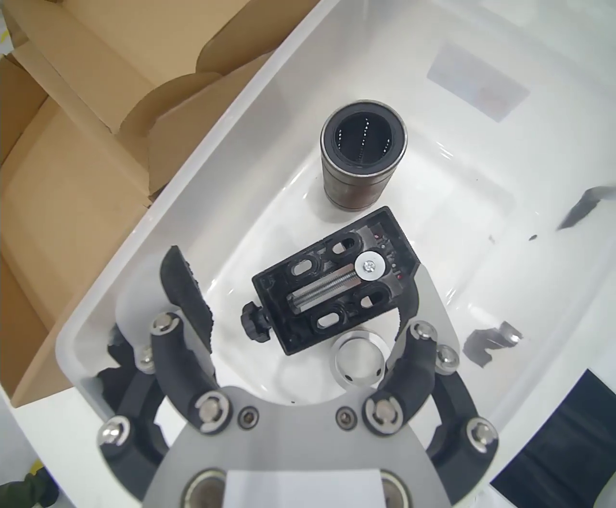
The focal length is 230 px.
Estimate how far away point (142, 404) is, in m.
0.073
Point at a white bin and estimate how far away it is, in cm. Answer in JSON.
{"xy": [480, 182], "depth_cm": 19.0}
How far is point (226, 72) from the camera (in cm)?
13.4
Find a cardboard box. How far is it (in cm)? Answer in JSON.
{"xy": [127, 68], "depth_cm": 17.9}
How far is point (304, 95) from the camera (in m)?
0.175
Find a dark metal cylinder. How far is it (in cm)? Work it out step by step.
Location: (364, 134)
Opposite edges: (321, 133), (392, 173)
Apparent size = √((392 - 321)² + (173 - 133)²) = 81 px
Physical size ≈ 4.9 cm
Depth = focal length × physical size / apparent size = 230 × 4.9 / 81 = 13.9 cm
